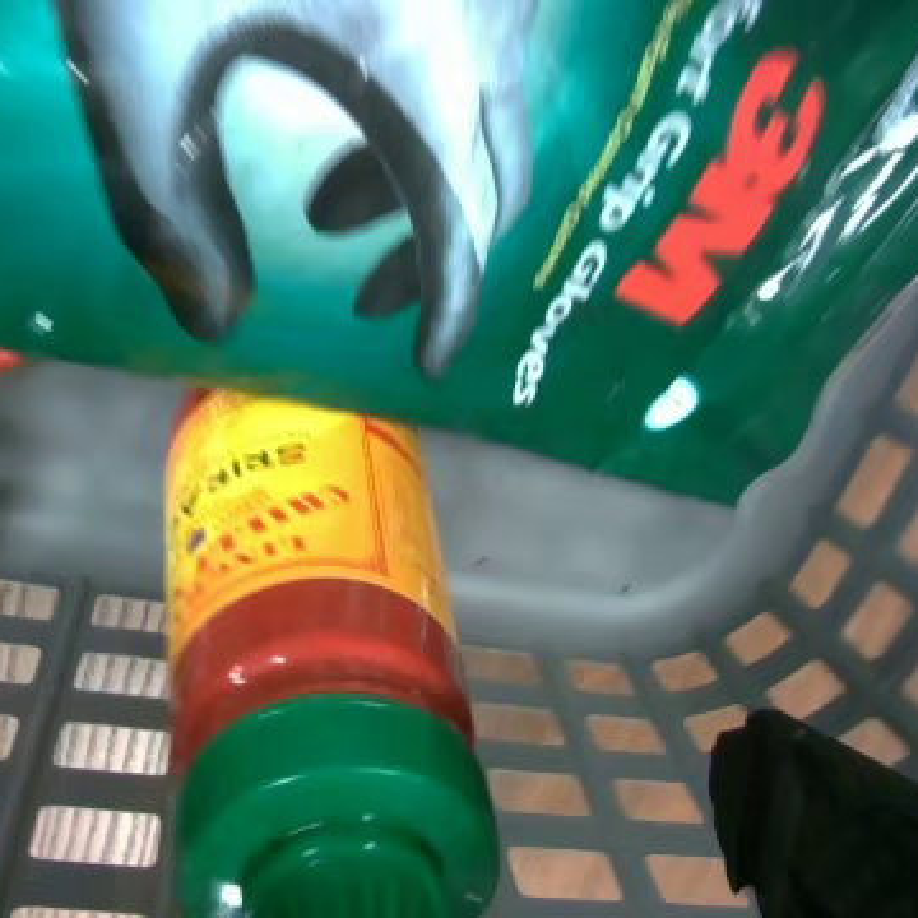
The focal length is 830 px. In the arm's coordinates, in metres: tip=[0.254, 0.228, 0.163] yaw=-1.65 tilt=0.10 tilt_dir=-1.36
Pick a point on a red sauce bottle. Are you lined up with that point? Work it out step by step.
Red sauce bottle: pixel (307, 577)
Spot straight below the gripper: (333, 751)
Gap right in the image ≈ -0.001 m
Gap up in the image ≈ 0.005 m
Image right, in the arm's axes = (cos(yaw), sin(yaw)) = (cos(-1.65), sin(-1.65)) = (-0.079, -0.997)
Image up, in the arm's axes = (-sin(yaw), cos(yaw)) = (0.997, -0.079)
Move = gap right × image right + gap up × image up = -0.001 × (-0.079, -0.997) + 0.005 × (0.997, -0.079) = (0.005, 0.001) m
Target = tip + move = (0.254, 0.228) + (0.005, 0.001) = (0.259, 0.229) m
Distance to move = √(0.005² + 0.001²) = 0.005 m
Lined up (within 0.02 m)? 0.005 < 0.02, so yes
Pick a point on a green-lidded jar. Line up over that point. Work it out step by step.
Green-lidded jar: pixel (335, 804)
Spot straight below the gripper: (333, 751)
Gap right in the image ≈ -0.001 m
Gap up in the image ≈ -0.004 m
Image right, in the arm's axes = (cos(yaw), sin(yaw)) = (cos(-1.65), sin(-1.65)) = (-0.079, -0.997)
Image up, in the arm's axes = (-sin(yaw), cos(yaw)) = (0.997, -0.079)
Move = gap right × image right + gap up × image up = -0.001 × (-0.079, -0.997) + (-0.004) × (0.997, -0.079) = (-0.004, 0.001) m
Target = tip + move = (0.254, 0.228) + (-0.004, 0.001) = (0.250, 0.229) m
Distance to move = √((-0.004)² + 0.001²) = 0.004 m
Lined up before moving (within 0.02 m)? 0.004 < 0.02, so yes
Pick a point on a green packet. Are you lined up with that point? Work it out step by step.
Green packet: pixel (546, 225)
Spot straight below the gripper: (333, 751)
Gap right in the image ≈ 0.048 m
Gap up in the image ≈ 0.046 m
Image right, in the arm's axes = (cos(yaw), sin(yaw)) = (cos(-1.65), sin(-1.65)) = (-0.079, -0.997)
Image up, in the arm's axes = (-sin(yaw), cos(yaw)) = (0.997, -0.079)
Move = gap right × image right + gap up × image up = 0.048 × (-0.079, -0.997) + 0.046 × (0.997, -0.079) = (0.042, -0.051) m
Target = tip + move = (0.254, 0.228) + (0.042, -0.051) = (0.296, 0.177) m
Distance to move = √(0.042² + (-0.051)²) = 0.066 m
Lined up (within 0.02 m)? 0.066 ≥ 0.02, so no
